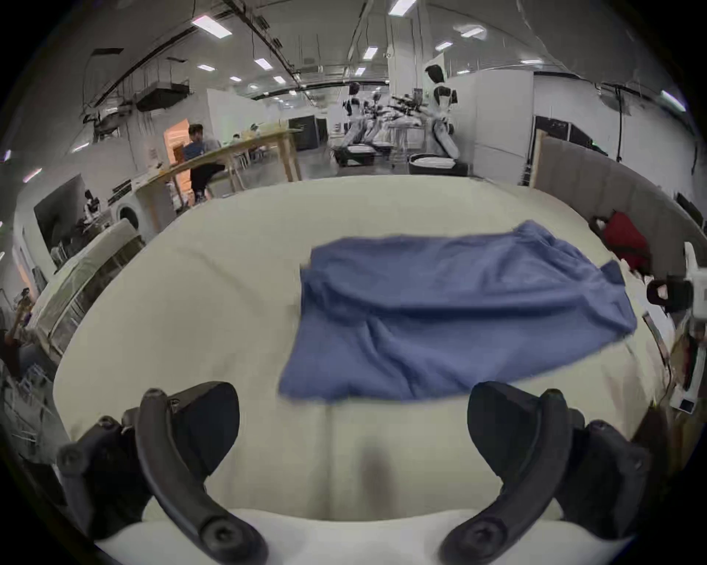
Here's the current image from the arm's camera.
1. The spot at pixel column 407, row 292 is less than 10 centimetres from camera, true? Yes or no?
No
2. Is distance camera to the spot at pixel column 209, row 315 smaller than 10 centimetres? Yes or no?
No
3. I'd like to know the distance between the spot at pixel column 454, row 358 and the spot at pixel column 407, row 292.
~10.3 centimetres
4. The spot at pixel column 436, row 138 is how far from the camera?
~197.8 centimetres
5. dist the spot at pixel column 270, row 329 to the spot at pixel column 209, row 315?
~12.2 centimetres
6. whats closer to the camera the spot at pixel column 454, row 358 or the spot at pixel column 267, row 265
The spot at pixel column 454, row 358
7. The spot at pixel column 481, row 238 and the spot at pixel column 270, row 329: which one is nearer to the camera?
The spot at pixel column 270, row 329
